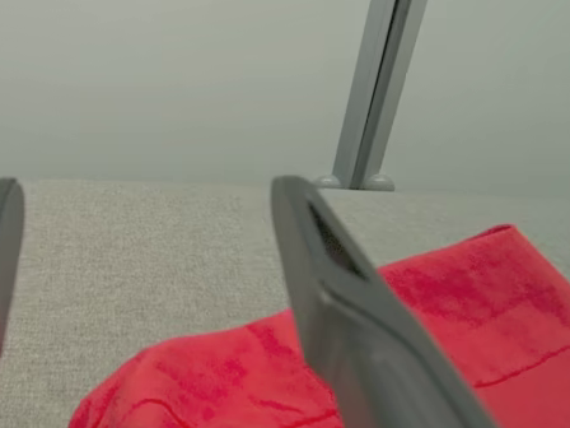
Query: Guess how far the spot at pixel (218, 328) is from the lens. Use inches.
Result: 12.0 inches
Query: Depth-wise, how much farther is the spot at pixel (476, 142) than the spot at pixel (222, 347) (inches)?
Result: 24.3 inches
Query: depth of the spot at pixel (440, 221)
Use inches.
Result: 18.1 inches
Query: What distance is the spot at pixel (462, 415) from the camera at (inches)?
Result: 2.7 inches
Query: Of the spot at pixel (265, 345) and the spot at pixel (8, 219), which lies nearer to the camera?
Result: the spot at pixel (8, 219)
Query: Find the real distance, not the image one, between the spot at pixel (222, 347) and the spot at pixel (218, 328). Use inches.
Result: 3.7 inches
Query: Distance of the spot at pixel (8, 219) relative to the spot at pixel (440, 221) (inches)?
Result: 15.6 inches
